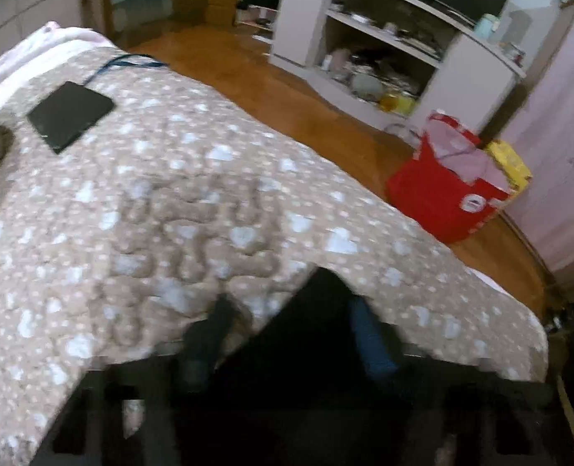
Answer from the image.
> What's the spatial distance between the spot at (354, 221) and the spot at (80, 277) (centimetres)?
16.6 centimetres
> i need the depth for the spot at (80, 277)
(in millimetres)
103 millimetres
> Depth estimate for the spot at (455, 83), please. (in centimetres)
75.3 centimetres
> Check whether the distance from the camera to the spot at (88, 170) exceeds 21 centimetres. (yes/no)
No
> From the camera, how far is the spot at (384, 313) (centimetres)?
13.2 centimetres
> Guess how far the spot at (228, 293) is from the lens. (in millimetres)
121 millimetres
